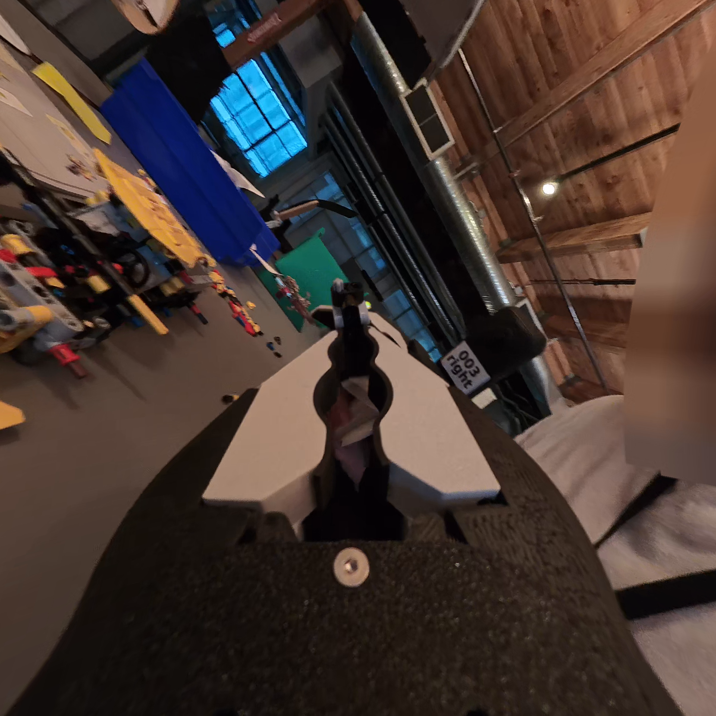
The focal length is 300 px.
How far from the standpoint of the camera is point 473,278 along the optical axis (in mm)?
4057

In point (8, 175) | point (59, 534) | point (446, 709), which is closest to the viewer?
point (446, 709)

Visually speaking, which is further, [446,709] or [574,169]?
[574,169]

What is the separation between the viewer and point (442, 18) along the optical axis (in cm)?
63.6

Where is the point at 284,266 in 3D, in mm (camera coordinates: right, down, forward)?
(-362, -452, 1477)

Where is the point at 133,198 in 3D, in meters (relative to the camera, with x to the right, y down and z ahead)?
(-0.122, -0.087, 0.163)

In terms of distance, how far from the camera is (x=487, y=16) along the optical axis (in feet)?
8.960

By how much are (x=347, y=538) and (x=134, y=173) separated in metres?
0.528

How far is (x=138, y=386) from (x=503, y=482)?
0.195 metres

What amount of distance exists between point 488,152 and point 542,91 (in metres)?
0.606

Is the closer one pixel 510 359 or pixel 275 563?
pixel 275 563

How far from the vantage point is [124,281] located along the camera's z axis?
0.151 metres

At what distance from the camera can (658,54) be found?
1.942 metres

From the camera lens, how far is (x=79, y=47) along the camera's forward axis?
3243mm

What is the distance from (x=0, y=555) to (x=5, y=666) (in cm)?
2.8

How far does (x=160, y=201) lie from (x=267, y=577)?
236mm

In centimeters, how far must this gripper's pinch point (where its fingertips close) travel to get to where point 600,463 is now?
31.1

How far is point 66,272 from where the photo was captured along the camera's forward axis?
0.450 feet

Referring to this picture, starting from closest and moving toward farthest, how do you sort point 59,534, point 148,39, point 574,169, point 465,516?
point 465,516 < point 59,534 < point 148,39 < point 574,169

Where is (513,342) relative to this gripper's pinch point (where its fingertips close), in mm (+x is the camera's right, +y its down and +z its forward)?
(117, 3, 74)

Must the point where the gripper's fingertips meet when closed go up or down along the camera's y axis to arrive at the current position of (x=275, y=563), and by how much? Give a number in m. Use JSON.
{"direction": "down", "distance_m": 0.049}

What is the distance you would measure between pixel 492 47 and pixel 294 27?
233.7 centimetres

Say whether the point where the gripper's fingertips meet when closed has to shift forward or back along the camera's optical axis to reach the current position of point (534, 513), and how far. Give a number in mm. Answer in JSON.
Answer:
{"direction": "back", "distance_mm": 91}

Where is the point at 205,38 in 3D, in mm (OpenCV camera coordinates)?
(-566, -1188, 1116)

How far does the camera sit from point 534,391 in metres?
4.528

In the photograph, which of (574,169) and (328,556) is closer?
(328,556)

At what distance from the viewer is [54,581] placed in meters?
0.094
